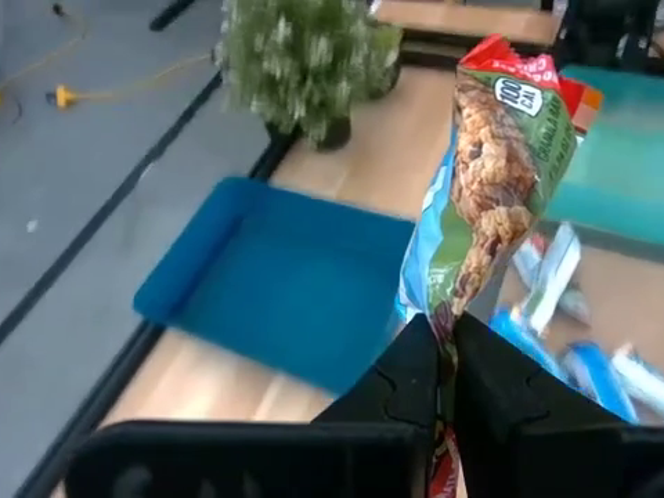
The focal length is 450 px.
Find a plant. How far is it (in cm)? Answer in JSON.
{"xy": [305, 57], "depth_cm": 45.8}
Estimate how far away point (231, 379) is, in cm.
45.6
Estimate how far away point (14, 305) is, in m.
1.640
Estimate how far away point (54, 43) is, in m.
2.693
